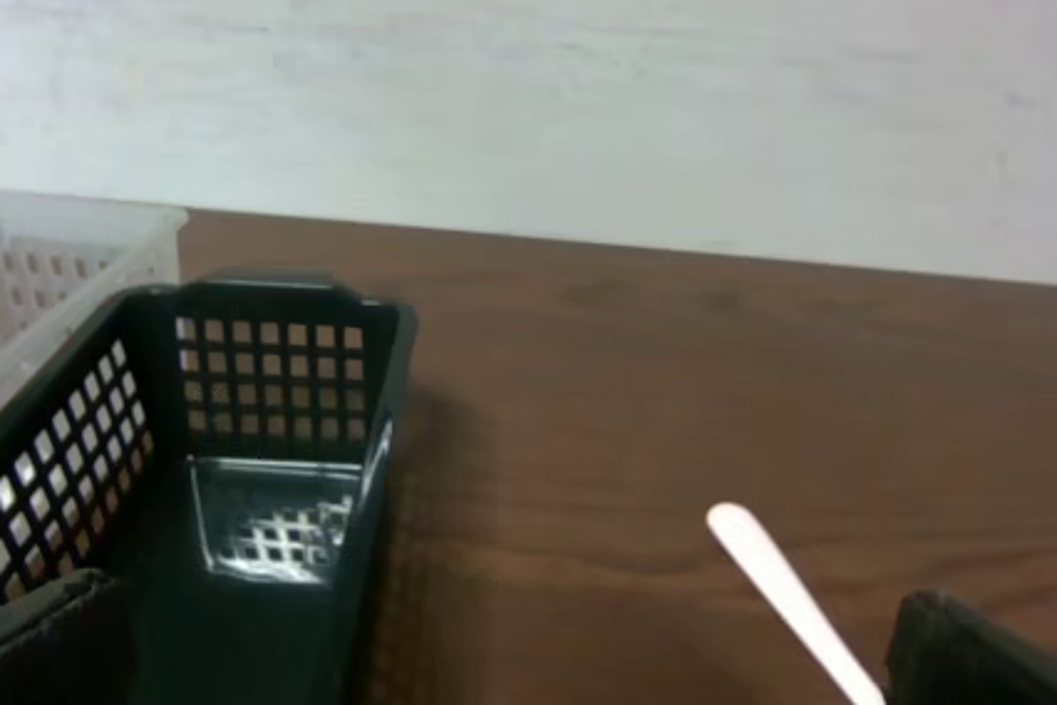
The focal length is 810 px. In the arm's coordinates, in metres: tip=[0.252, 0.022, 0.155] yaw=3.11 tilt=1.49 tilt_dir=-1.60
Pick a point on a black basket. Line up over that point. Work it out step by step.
Black basket: at (244, 678)
Spot straight below the gripper: below the image
Error right in the image ≈ -0.093 m
Error up in the image ≈ 0.123 m
Image right, in the arm's axes = (cos(yaw), sin(yaw)) = (cos(3.11), sin(3.11)) = (-1.000, 0.032)
Image up, in the arm's axes = (-sin(yaw), cos(yaw)) = (-0.032, -1.000)
Move = error right × image right + error up × image up = -0.093 × (-1.000, 0.032) + 0.123 × (-0.032, -1.000) = (0.089, -0.126) m
Goal = tip + move = (0.252, 0.022) + (0.089, -0.126) = (0.341, -0.104) m
Distance to move = √(0.089² + (-0.126)²) = 0.154 m
Lined up to begin with (within 0.02 m)? 0.154 ≥ 0.02, so no
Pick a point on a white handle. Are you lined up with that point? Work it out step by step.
White handle: at (795, 604)
Spot straight below the gripper: below the image
Error right in the image ≈ 0.114 m
Error up in the image ≈ 0.165 m
Image right, in the arm's axes = (cos(yaw), sin(yaw)) = (cos(3.11), sin(3.11)) = (-1.000, 0.032)
Image up, in the arm's axes = (-sin(yaw), cos(yaw)) = (-0.032, -1.000)
Move = error right × image right + error up × image up = 0.114 × (-1.000, 0.032) + 0.165 × (-0.032, -1.000) = (-0.119, -0.161) m
Goal = tip + move = (0.252, 0.022) + (-0.119, -0.161) = (0.133, -0.139) m
Distance to move = √((-0.119)² + (-0.161)²) = 0.200 m
Lined up (within 0.02 m)? 0.200 ≥ 0.02, so no
